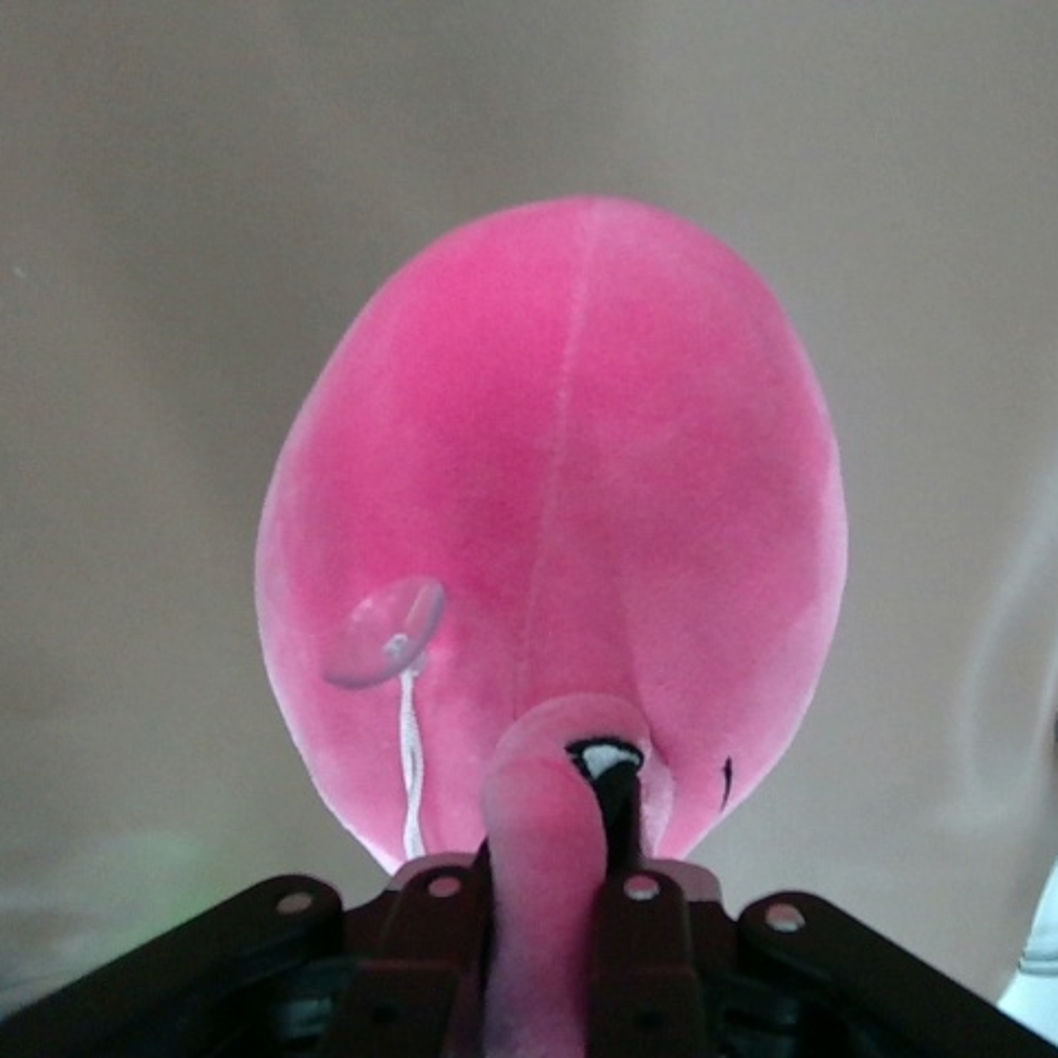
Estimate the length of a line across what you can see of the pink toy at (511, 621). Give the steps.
Actual size ≈ 14.4 cm
Opposite edges: (363, 841), (749, 269)
Size in pixels = sqrt((749 - 363)^2 + (841 - 269)^2) = 690 px
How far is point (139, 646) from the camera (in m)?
0.64
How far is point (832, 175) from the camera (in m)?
0.44
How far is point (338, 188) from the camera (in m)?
0.44
